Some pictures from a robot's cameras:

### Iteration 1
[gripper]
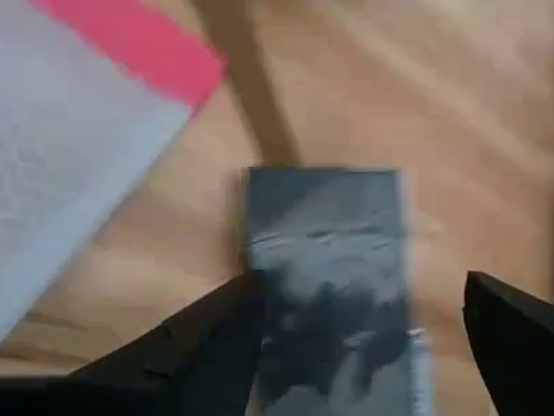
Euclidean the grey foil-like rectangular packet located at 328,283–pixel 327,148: 6.0 cm.

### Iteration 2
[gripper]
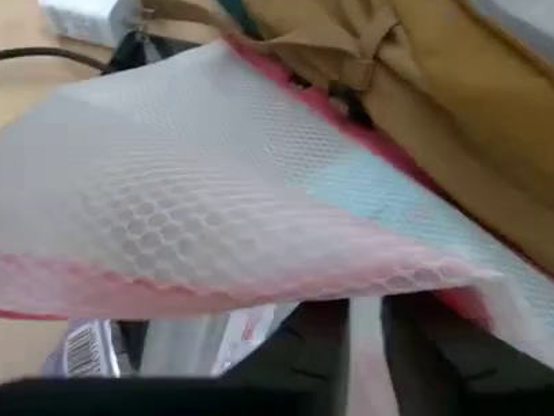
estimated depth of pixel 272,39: 24.3 cm.
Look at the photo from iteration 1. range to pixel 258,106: 16.8 cm.

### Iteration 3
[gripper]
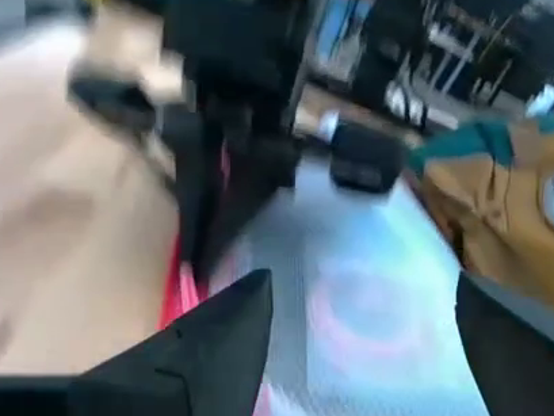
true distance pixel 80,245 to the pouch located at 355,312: 15.9 cm.
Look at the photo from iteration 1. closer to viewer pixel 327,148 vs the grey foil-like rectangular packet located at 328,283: The grey foil-like rectangular packet located at 328,283.
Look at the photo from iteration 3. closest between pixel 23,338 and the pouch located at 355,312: Pixel 23,338.
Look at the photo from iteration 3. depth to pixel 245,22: 19.2 cm.
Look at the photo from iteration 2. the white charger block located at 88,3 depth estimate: 26.9 cm.
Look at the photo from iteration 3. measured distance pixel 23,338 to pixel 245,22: 16.5 cm.
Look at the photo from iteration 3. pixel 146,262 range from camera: 25.7 cm.
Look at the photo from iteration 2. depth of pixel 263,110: 23.5 cm.
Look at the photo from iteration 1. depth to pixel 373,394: 14.2 cm.
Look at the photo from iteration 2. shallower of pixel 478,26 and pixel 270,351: Pixel 270,351.
